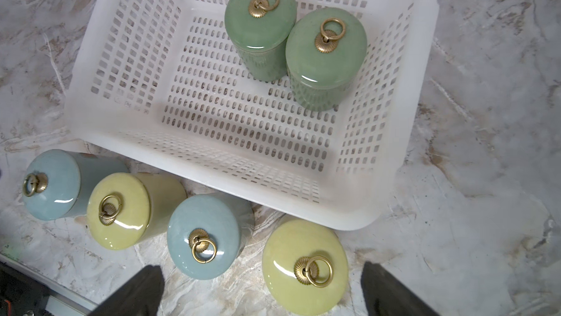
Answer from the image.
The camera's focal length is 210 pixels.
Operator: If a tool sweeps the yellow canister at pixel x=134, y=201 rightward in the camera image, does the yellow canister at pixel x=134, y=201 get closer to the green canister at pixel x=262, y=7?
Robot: Yes.
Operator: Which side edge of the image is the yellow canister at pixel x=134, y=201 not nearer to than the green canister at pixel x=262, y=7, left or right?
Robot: Right.
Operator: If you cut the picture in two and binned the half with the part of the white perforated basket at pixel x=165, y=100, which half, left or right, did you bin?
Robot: Left.
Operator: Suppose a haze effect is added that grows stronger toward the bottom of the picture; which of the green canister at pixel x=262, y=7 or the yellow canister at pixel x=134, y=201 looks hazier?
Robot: The yellow canister.
